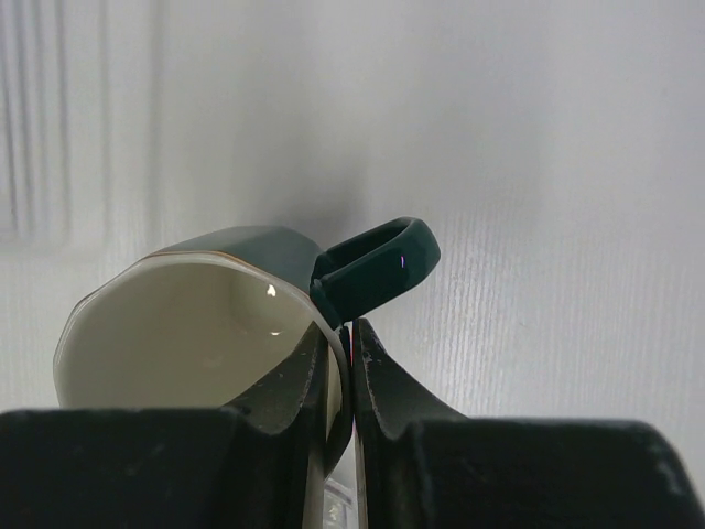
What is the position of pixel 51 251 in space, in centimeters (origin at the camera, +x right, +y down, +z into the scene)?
(-17.3, -0.9, 24.5)

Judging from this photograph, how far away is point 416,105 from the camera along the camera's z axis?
0.227 metres

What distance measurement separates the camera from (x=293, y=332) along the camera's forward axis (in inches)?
8.50

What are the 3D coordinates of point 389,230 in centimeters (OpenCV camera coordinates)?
(1.1, -1.1, 12.8)

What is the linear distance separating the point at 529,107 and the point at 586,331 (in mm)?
125

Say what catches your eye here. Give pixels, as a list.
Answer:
- teal mug (199, 320)

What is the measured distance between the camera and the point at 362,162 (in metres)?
0.231

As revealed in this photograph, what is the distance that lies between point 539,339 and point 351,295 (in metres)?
0.162

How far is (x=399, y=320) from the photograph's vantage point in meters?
0.241

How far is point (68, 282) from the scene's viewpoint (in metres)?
0.246

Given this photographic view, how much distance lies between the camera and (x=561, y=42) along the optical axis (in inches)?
8.66

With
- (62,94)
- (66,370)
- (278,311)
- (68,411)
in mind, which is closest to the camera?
(68,411)

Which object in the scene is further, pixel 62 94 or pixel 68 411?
pixel 62 94

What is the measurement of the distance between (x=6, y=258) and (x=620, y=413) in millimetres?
362

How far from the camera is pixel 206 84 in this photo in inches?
9.05

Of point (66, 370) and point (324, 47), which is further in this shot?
point (324, 47)

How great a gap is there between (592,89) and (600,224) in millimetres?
70

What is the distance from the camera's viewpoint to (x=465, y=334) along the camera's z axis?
240 millimetres
